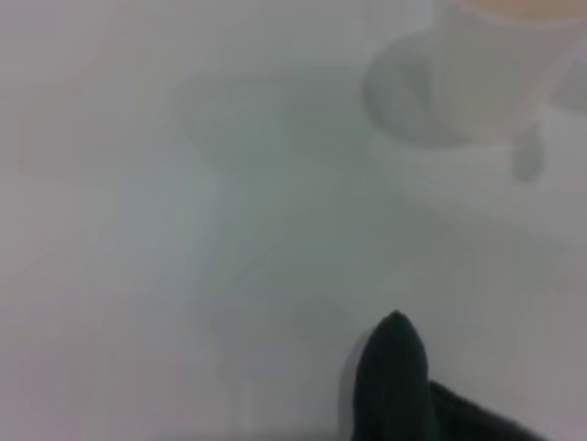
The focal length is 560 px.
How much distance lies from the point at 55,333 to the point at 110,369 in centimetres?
3.2

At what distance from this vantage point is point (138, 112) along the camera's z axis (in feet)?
0.977

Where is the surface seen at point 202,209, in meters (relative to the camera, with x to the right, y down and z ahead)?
(-0.041, -0.006, 0.267)

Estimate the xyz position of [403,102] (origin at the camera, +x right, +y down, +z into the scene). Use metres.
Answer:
(0.058, -0.061, 0.283)

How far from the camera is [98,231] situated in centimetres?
26.8

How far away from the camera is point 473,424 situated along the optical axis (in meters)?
0.209

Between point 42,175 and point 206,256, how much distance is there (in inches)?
3.93

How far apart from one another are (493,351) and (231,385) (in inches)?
4.17

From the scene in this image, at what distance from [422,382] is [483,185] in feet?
0.324

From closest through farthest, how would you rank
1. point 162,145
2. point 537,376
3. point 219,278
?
point 537,376 < point 219,278 < point 162,145

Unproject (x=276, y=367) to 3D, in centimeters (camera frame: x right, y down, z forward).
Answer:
(-0.4, 6.0, 23.0)

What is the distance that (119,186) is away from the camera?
27.8 cm

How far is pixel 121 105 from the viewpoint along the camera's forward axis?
30.1 cm

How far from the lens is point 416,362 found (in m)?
0.217

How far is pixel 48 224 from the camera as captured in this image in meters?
0.272

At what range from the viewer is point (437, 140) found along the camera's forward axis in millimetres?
271

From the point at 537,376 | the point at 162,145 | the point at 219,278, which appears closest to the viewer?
the point at 537,376

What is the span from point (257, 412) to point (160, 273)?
0.077 meters

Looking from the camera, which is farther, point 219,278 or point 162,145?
point 162,145

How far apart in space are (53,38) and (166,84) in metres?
0.082

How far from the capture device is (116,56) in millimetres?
318

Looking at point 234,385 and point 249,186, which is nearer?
point 234,385
